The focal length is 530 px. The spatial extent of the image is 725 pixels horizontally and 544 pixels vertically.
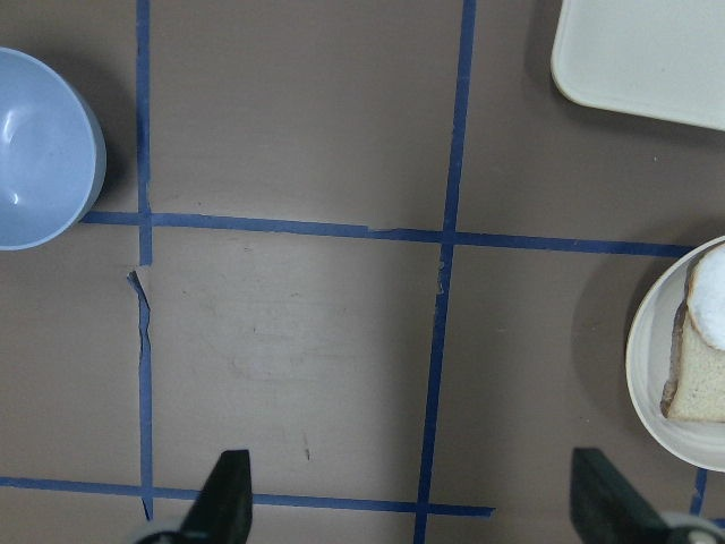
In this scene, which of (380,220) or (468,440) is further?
(468,440)

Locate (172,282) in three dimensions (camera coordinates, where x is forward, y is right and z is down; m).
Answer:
(0.422, -0.155, 0.007)

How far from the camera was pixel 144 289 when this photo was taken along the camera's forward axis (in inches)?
16.64

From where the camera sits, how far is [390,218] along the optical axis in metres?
0.413

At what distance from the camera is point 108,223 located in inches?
16.27

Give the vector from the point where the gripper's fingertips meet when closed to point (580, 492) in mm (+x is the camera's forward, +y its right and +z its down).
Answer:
(-22, 44, 0)

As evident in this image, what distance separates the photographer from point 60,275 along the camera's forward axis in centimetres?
42.0

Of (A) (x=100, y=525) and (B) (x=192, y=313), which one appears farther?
(A) (x=100, y=525)

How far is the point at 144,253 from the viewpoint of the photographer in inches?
16.44

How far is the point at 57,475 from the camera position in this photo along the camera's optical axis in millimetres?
451

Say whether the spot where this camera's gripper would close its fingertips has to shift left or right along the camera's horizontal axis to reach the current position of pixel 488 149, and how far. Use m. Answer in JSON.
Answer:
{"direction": "right", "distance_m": 0.082}

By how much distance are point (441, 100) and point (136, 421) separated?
360mm

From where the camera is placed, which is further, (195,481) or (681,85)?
(195,481)

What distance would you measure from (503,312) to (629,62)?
0.689 ft

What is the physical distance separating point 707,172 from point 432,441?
30.7 cm

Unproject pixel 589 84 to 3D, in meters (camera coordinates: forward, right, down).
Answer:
(0.394, 0.168, -0.142)

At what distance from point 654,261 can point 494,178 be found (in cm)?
14.6

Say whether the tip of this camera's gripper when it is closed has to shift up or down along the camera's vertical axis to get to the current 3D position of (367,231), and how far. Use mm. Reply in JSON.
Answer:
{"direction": "up", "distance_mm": 91}

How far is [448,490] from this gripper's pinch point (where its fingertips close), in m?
0.327

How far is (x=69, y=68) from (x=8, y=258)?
15.7cm

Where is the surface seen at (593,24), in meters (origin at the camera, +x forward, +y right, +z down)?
(0.387, 0.168, -0.184)

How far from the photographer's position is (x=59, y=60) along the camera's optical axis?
392mm

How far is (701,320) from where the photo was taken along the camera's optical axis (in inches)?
15.93

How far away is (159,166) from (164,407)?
0.198 meters

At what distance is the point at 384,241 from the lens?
41.6 centimetres
